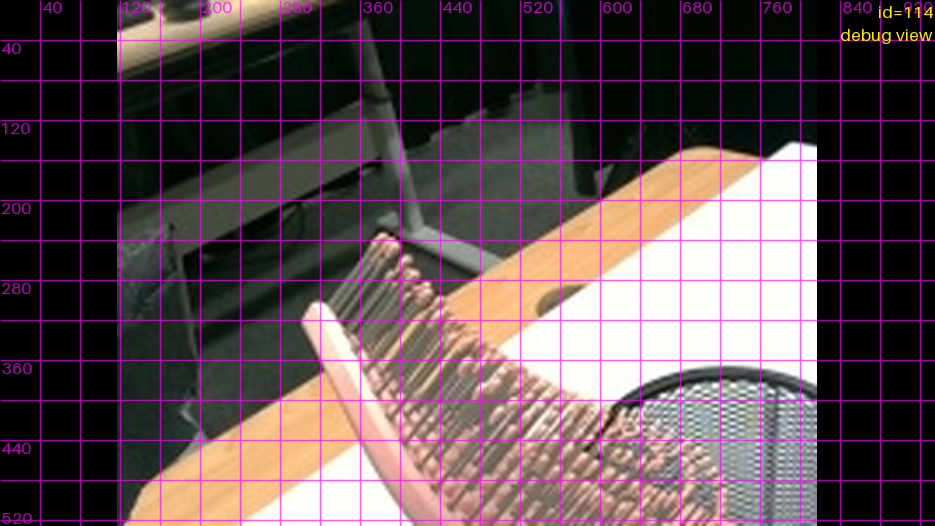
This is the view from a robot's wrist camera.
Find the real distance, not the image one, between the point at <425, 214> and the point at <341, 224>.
26cm
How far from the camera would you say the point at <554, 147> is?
223cm
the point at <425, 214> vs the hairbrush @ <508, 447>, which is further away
the point at <425, 214>
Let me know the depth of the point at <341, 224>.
214cm
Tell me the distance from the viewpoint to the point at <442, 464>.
14cm
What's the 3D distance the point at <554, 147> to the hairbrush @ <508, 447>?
213cm
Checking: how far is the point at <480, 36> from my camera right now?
240cm
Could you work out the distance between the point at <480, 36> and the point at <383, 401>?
238cm
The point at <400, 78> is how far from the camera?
229cm
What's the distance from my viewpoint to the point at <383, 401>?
14cm
